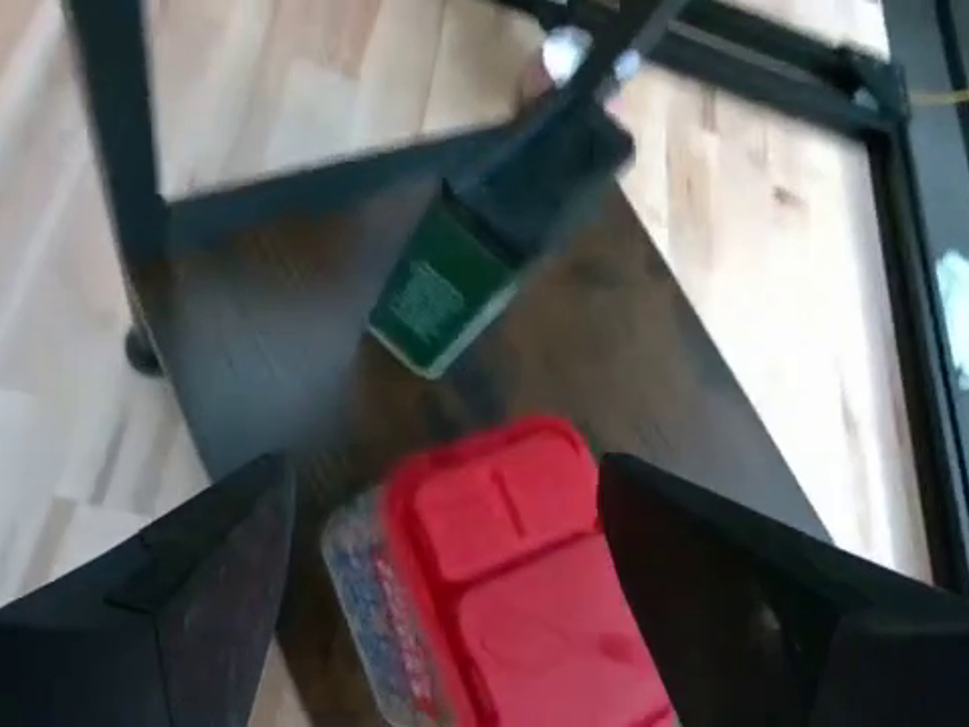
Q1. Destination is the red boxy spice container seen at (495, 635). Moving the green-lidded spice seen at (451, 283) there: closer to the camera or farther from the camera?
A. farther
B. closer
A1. B

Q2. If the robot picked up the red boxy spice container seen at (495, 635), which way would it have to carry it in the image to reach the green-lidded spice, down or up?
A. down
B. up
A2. B

